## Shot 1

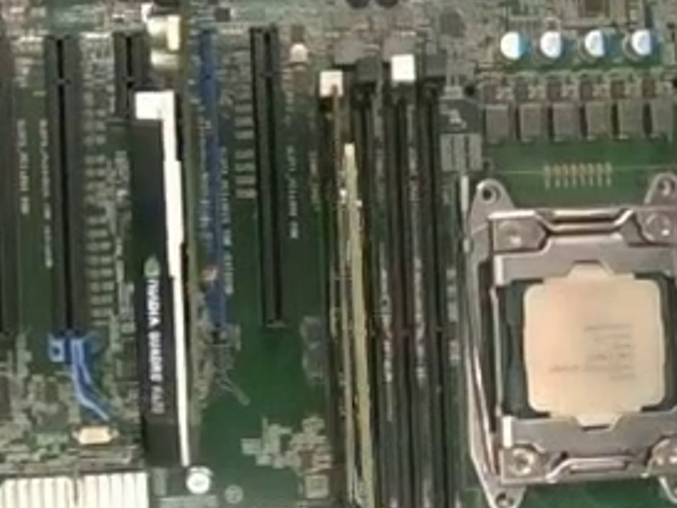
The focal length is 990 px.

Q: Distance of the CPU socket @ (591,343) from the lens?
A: About 30.2 cm.
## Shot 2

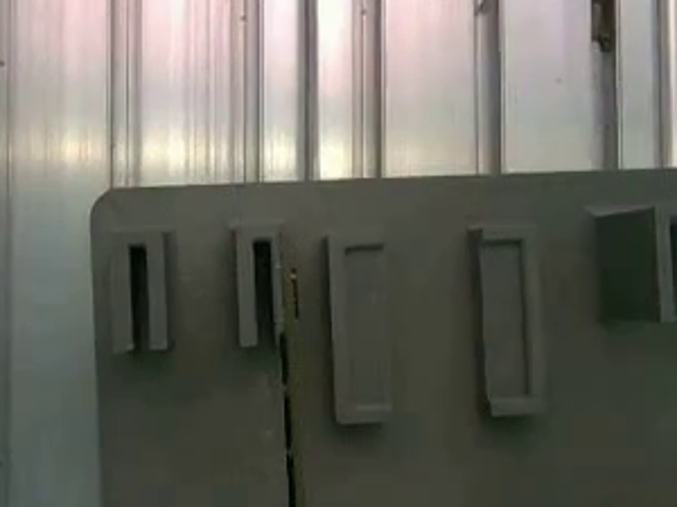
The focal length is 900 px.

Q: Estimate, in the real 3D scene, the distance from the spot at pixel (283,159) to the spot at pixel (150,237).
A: About 5.7 cm.
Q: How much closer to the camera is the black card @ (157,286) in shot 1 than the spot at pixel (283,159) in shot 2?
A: 6.1 cm.
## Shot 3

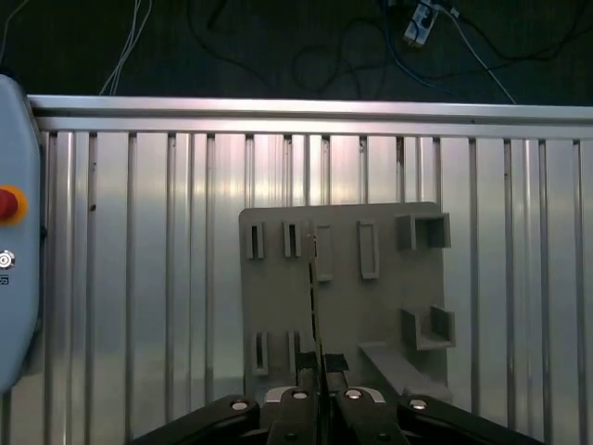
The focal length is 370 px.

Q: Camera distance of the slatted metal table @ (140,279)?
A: About 36.9 cm.
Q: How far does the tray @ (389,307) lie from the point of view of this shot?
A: About 37.4 cm.
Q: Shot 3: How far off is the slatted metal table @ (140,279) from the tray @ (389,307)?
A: About 25.4 cm.
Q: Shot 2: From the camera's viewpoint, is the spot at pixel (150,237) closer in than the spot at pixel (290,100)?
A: Yes.
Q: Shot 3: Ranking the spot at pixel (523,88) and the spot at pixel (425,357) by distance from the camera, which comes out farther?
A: The spot at pixel (523,88).
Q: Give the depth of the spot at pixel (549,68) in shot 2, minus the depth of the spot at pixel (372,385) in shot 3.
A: -6.8 cm.
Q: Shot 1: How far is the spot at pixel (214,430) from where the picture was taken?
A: About 30.2 cm.
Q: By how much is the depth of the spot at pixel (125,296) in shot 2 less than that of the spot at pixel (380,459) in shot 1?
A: 5.0 cm.
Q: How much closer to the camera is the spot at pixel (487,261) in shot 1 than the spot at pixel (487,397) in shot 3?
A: 8.0 cm.
